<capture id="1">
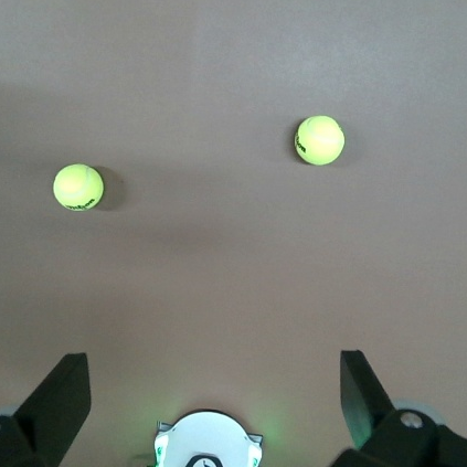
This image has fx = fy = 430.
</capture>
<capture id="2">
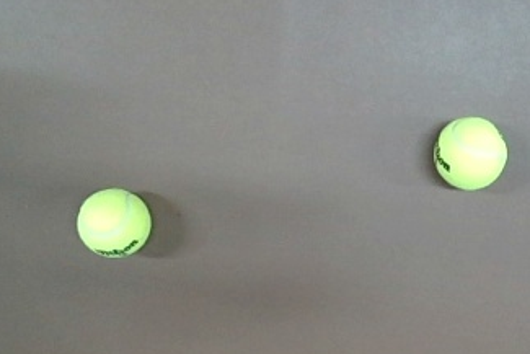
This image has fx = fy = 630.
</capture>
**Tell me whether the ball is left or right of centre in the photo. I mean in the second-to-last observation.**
right

